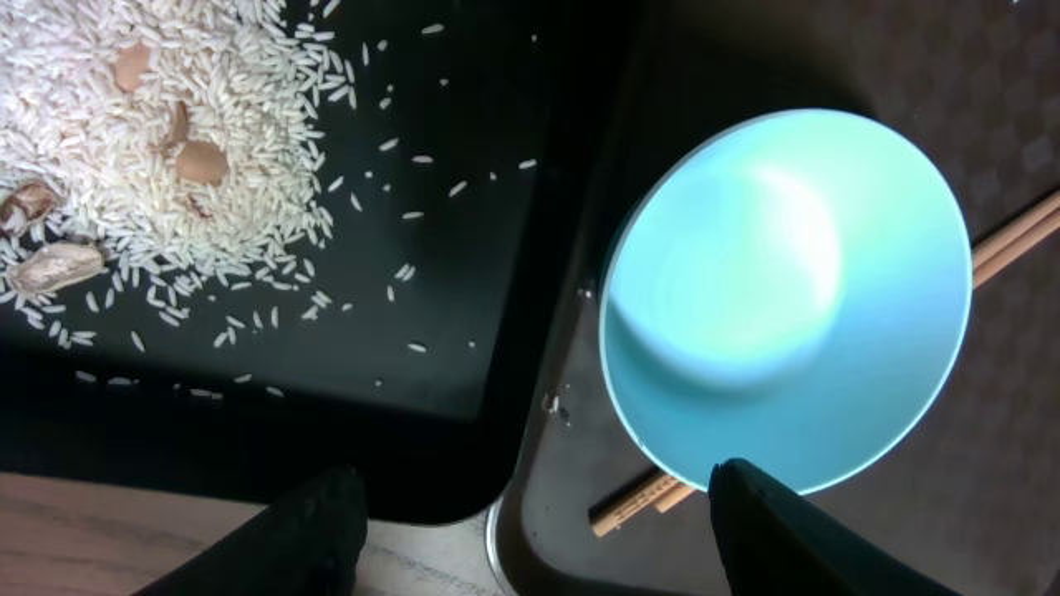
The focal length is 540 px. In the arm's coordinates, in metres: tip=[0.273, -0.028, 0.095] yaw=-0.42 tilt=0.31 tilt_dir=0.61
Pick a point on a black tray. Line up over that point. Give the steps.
Black tray: pixel (416, 416)
Spot straight below the gripper: (484, 337)
Error right in the picture ≈ -0.025 m
Error up in the picture ≈ -0.029 m
Picture right, in the arm's axes = (cos(yaw), sin(yaw)) = (cos(-0.42), sin(-0.42)) = (0.913, -0.408)
Picture up, in the arm's axes = (-sin(yaw), cos(yaw)) = (0.408, 0.913)
Move = error right · picture right + error up · picture up = -0.025 · (0.913, -0.408) + (-0.029) · (0.408, 0.913) = (-0.035, -0.016) m
Goal = tip + move = (0.273, -0.028) + (-0.035, -0.016) = (0.238, -0.044) m
Length of the move = √((-0.035)² + (-0.016)²) = 0.038 m
Lined up before moving (within 0.02 m)? 0.038 ≥ 0.02, so no
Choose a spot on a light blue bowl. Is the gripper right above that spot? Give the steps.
Light blue bowl: pixel (787, 298)
Spot straight below the gripper: (484, 337)
Error right in the picture ≈ 0.117 m
Error up in the picture ≈ 0.014 m
Picture right, in the arm's axes = (cos(yaw), sin(yaw)) = (cos(-0.42), sin(-0.42)) = (0.913, -0.408)
Picture up, in the arm's axes = (-sin(yaw), cos(yaw)) = (0.408, 0.913)
Move = error right · picture right + error up · picture up = 0.117 · (0.913, -0.408) + 0.014 · (0.408, 0.913) = (0.113, -0.035) m
Goal = tip + move = (0.273, -0.028) + (0.113, -0.035) = (0.386, -0.063) m
Length of the move = √(0.113² + (-0.035)²) = 0.118 m
Lined up (within 0.02 m)? 0.118 ≥ 0.02, so no
